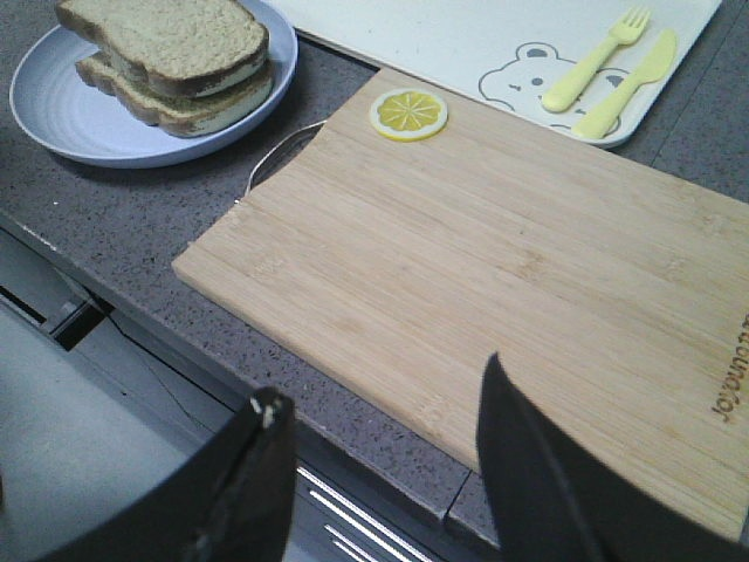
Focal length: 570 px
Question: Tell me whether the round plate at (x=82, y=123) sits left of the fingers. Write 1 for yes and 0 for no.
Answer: 1

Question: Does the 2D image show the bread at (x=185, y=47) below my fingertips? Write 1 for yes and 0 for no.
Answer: 0

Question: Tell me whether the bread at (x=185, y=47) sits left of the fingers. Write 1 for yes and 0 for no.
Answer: 1

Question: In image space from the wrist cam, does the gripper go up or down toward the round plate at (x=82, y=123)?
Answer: up

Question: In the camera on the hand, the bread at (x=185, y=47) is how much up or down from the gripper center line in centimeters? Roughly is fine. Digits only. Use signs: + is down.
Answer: -7

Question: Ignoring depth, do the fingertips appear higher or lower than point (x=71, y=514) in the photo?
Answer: higher

